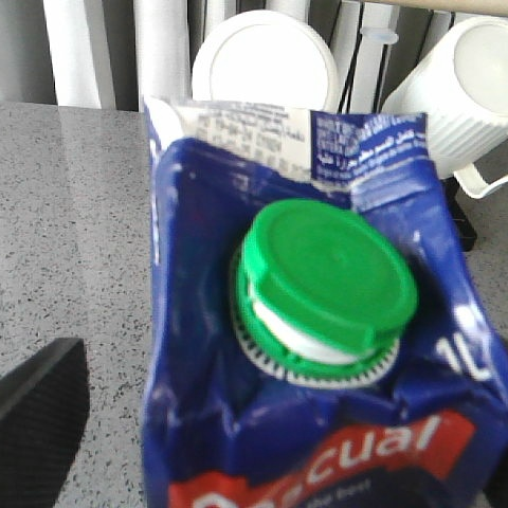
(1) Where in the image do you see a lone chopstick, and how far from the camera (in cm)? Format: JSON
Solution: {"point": null, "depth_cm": null}
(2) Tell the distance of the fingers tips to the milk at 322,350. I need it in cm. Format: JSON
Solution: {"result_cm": 3.8}
